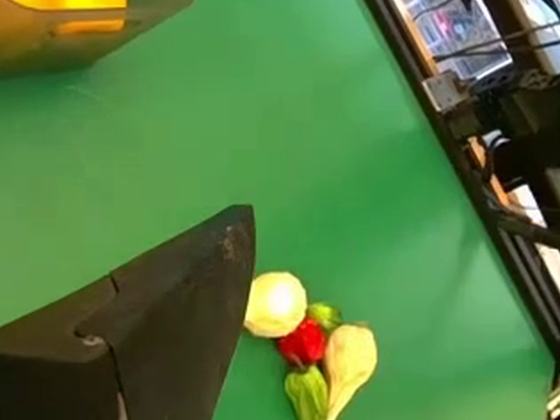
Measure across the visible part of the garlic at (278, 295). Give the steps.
Physical size ≈ 3.9 cm
Endpoints: (271, 336), (283, 274)
Apparent size = √((283 - 271)² + (336 - 274)²) = 63 px
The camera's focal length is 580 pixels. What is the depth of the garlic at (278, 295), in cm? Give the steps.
Depth = focal length × physical size / apparent size = 580 × 3.9 / 63 = 35.9 cm
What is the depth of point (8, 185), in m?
0.282
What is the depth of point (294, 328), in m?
0.372
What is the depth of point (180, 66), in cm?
42.8
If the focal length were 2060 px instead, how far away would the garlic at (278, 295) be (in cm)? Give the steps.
Depth = focal length × physical size / apparent size = 2060 × 3.9 / 63 = 127.5 cm
